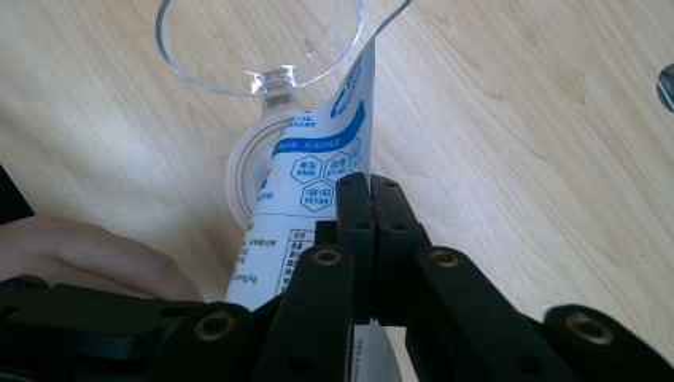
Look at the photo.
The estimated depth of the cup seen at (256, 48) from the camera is 28.1 cm.
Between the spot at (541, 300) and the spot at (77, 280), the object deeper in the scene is the spot at (541, 300).
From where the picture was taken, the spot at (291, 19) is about 28.5 cm away.
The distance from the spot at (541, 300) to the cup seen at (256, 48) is 31.5 cm.
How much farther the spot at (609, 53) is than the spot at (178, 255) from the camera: 4.6 cm.
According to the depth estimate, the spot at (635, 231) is 30.0 cm from the camera.
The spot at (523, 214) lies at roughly 29.2 cm from the camera.
